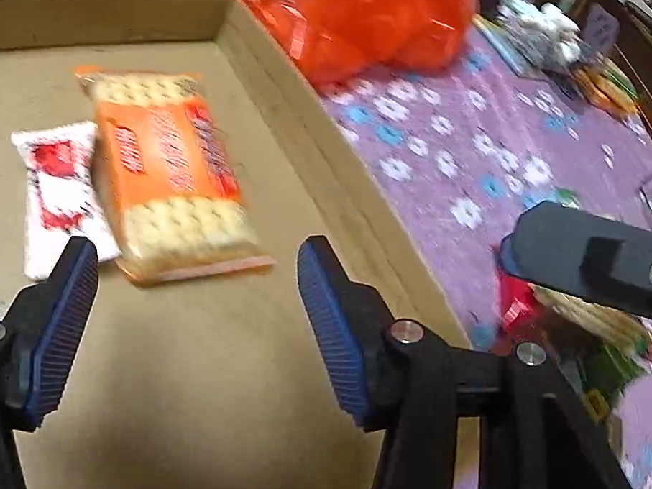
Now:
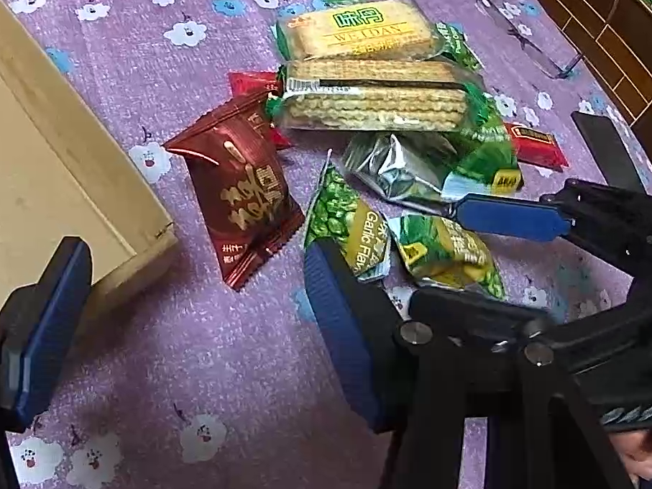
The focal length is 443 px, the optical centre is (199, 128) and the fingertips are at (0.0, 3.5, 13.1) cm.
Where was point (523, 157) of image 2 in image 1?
[647, 357]
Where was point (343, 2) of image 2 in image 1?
[568, 200]
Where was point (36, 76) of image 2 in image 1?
[394, 259]
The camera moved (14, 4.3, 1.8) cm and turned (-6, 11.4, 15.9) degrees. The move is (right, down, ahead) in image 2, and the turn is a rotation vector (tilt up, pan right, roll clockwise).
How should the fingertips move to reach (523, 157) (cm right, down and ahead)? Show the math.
In image 1: (647, 357)
Lens distortion: too large to triangulate
Depth by eye ≈ 25.1 cm
Right of the camera ≈ 22.9 cm
Down from the camera ≈ 2.1 cm
Offset = (right, down, depth) - fingertips = (22.9, 2.1, 25.1) - (0.0, 3.5, 13.1) = (22.9, -1.4, 12.0) cm
Would the fingertips close on that exact spot? no
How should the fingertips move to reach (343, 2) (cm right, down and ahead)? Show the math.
In image 1: (568, 200)
Lens distortion: too large to triangulate
Depth by eye ≈ 30.3 cm
Right of the camera ≈ 10.5 cm
Down from the camera ≈ -9.2 cm
Offset = (right, down, depth) - fingertips = (10.5, -9.2, 30.3) - (0.0, 3.5, 13.1) = (10.5, -12.7, 17.2) cm
Would the fingertips close on that exact spot? no
